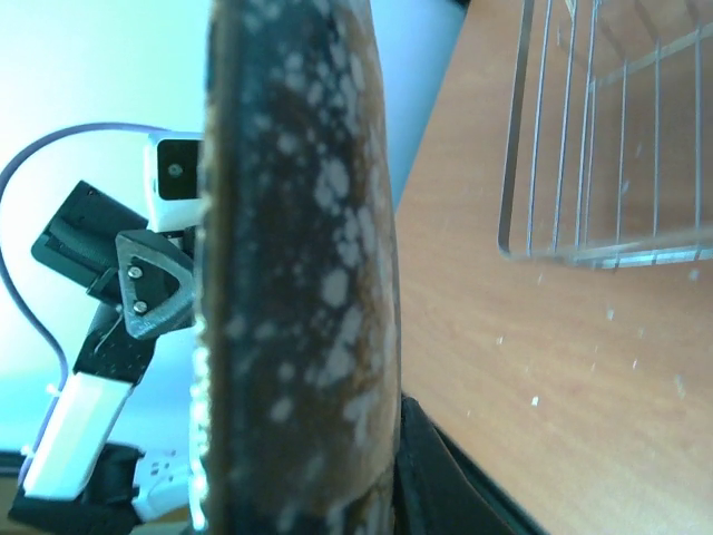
depth at the point at [524, 457]: 43 cm
foreground pick, the plate at [295, 280] vs the point at [70, 39]: the plate at [295, 280]
the point at [98, 152] z-depth: 67 cm
farther from lens, the point at [360, 224] or the point at [69, 426]: the point at [69, 426]
distance from camera to the point at [84, 441]: 43 cm
camera range to the point at [184, 45]: 69 cm
the point at [184, 45] / the point at [524, 457] distance: 74 cm
